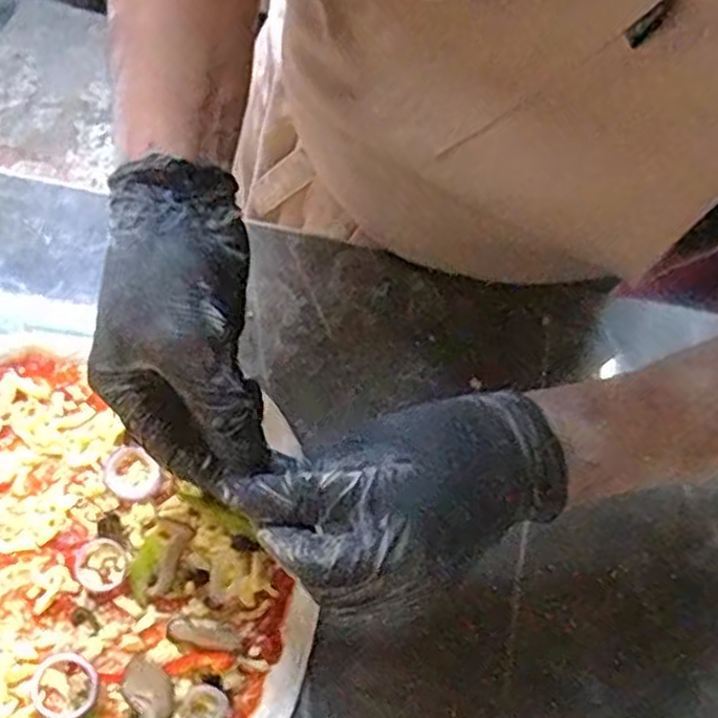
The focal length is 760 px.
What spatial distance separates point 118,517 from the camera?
41.3 centimetres

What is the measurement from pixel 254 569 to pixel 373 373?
152mm

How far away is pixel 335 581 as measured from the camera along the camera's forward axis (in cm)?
30.9

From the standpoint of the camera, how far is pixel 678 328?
1.822 ft

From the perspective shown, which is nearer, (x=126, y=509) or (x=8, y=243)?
(x=126, y=509)

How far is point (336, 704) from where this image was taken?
0.400 m

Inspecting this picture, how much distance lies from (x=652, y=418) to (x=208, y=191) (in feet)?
0.735

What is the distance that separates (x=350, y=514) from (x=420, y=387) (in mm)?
195

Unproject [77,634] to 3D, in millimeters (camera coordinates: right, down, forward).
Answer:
(-155, 151, 381)

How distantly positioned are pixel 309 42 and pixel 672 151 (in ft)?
0.685

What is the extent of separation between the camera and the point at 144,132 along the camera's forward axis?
33.4cm

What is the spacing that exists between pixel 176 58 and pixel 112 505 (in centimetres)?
23.0

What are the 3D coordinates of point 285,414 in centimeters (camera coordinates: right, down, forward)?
(-4.7, 3.6, 47.6)

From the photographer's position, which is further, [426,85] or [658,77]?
[426,85]

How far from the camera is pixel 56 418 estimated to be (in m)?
0.437

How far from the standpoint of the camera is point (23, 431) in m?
0.429

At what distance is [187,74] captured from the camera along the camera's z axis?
35.3 centimetres

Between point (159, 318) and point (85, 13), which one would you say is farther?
point (85, 13)

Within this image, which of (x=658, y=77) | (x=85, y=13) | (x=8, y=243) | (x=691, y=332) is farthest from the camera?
(x=85, y=13)

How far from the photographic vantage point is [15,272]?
488 mm

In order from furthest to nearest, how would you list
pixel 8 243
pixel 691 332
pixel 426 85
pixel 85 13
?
1. pixel 85 13
2. pixel 691 332
3. pixel 8 243
4. pixel 426 85

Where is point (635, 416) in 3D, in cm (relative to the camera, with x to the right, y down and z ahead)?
(12.2, 3.0, 37.3)

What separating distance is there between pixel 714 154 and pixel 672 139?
16 millimetres
